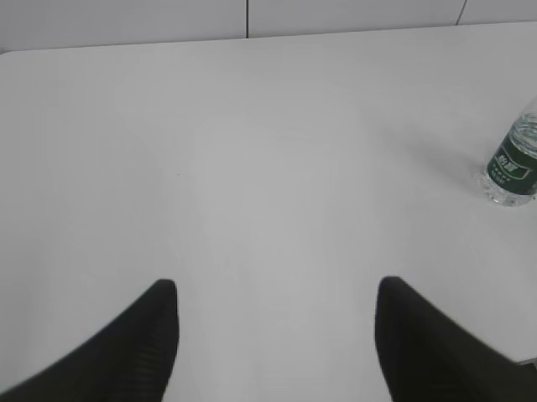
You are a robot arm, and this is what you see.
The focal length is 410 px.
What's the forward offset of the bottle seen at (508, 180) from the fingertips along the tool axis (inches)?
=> Approximately 11.3 inches.
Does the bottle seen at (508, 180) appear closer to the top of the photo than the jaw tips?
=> Yes.
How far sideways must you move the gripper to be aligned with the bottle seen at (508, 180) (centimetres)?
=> Right: 23.0 centimetres.
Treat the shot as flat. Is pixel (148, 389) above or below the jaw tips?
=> Below.
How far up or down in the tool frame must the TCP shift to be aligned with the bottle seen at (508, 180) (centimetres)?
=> Down: 6.2 centimetres.
